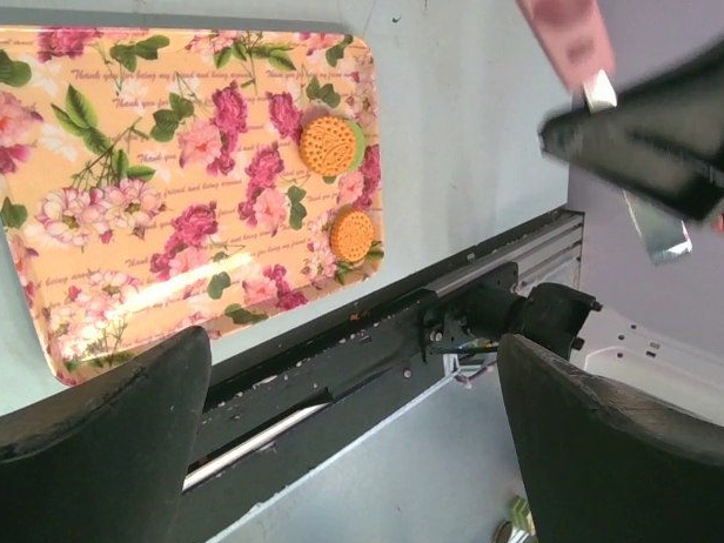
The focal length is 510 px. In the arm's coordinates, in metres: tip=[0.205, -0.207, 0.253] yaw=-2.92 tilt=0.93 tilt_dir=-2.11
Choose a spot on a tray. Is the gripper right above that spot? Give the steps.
Tray: at (168, 210)
Going straight down, the gripper lands at: (94, 240)
Offset right in the picture ~ 0.050 m
Offset up in the picture ~ 0.014 m
Picture right, in the arm's axes = (cos(yaw), sin(yaw)) = (cos(-2.92), sin(-2.92)) = (-0.976, -0.220)
Picture up, in the arm's axes = (-sin(yaw), cos(yaw)) = (0.220, -0.976)
Move = offset right * picture right + offset up * picture up = 0.050 * (-0.976, -0.220) + 0.014 * (0.220, -0.976) = (-0.046, -0.025) m
New position = tip + move = (0.205, -0.207) + (-0.046, -0.025) = (0.159, -0.232) m
Length of the move = sqrt((-0.046)**2 + (-0.025)**2) = 0.052 m
Lined up (within 0.02 m)? 0.052 >= 0.02, so no
